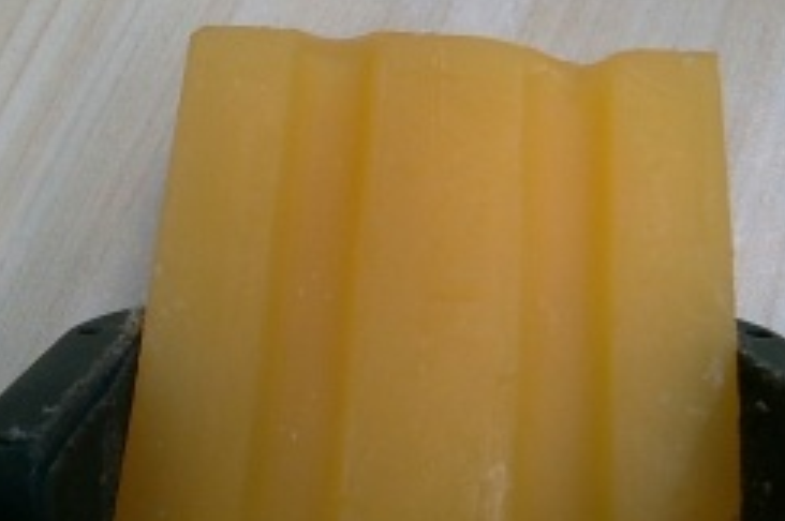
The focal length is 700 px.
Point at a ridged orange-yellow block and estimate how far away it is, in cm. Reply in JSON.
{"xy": [442, 355], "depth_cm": 7.4}
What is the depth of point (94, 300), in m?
0.119
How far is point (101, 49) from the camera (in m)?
0.130
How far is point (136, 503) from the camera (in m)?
0.074
